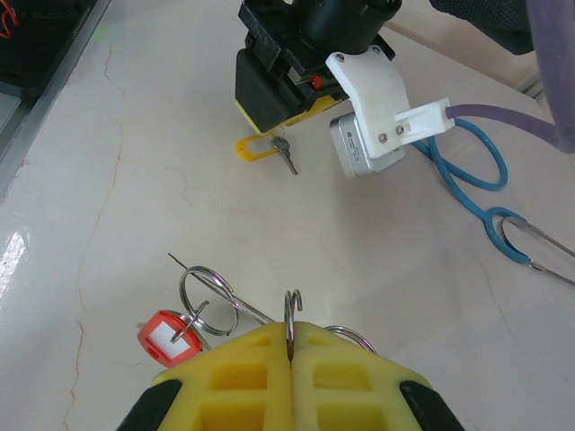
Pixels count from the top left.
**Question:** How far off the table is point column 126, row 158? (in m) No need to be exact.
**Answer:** 0.00 meters

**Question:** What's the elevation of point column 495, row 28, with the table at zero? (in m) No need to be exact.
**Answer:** 0.18 meters

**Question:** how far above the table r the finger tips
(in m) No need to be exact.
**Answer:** 0.14 meters

